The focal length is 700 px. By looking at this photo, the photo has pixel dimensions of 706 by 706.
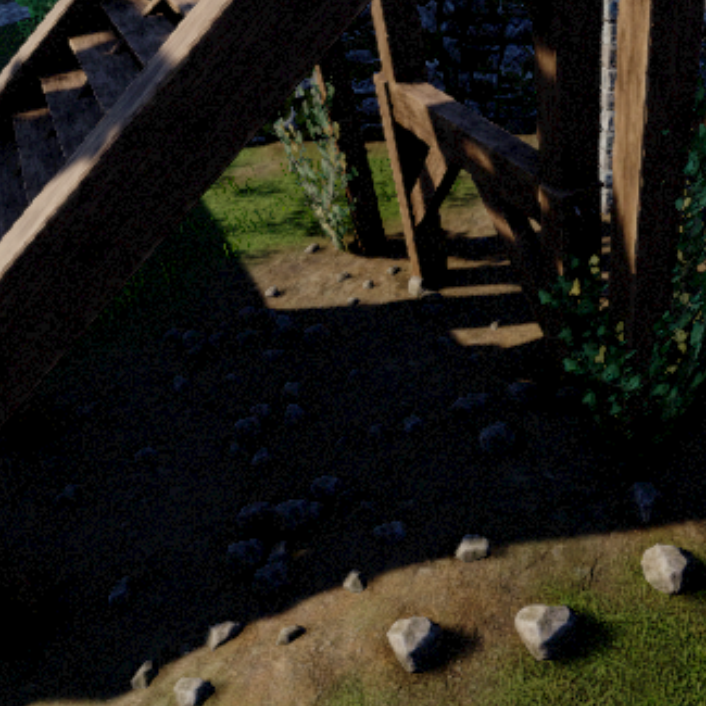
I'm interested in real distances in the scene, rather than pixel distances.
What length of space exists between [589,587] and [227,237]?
8.78 meters

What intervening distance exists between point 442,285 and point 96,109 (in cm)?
464

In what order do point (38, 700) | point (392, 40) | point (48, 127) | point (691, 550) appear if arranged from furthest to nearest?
point (392, 40), point (48, 127), point (38, 700), point (691, 550)

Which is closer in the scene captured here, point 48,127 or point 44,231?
point 44,231

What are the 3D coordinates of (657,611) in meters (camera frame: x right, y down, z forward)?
(1.88, 1.60, 3.89)

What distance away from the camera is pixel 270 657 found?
410 centimetres

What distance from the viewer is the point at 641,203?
3800 millimetres

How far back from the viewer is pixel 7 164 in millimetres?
6193

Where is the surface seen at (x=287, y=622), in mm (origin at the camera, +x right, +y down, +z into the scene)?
(-391, 1724, 4367)

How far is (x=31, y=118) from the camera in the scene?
636cm

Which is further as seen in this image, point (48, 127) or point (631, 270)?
point (48, 127)

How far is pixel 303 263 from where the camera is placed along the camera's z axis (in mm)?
10462

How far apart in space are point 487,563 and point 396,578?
604 millimetres

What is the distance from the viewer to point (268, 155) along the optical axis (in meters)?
13.8

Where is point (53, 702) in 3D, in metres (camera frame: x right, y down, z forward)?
(-1.84, 2.22, 4.52)

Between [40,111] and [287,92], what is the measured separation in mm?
3161

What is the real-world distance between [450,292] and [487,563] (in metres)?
5.05

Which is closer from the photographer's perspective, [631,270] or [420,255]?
[631,270]

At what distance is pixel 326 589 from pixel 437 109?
4.58 metres

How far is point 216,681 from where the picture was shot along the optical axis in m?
4.09

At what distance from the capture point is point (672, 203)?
3881mm

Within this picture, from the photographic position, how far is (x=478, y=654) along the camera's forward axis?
376 cm

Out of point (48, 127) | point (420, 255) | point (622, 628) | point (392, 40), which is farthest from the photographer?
point (420, 255)
